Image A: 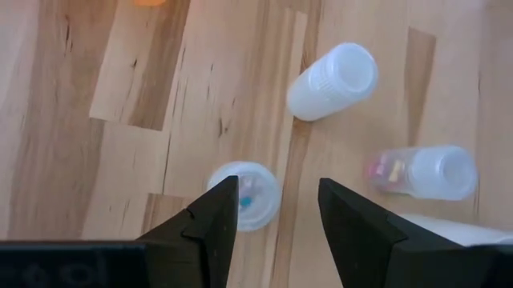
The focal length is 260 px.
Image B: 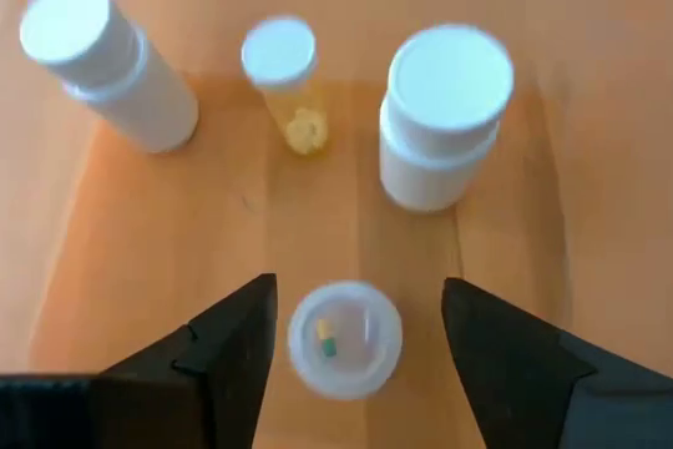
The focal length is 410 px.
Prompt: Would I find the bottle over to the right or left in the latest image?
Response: left

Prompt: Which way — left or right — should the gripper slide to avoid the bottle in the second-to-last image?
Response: left

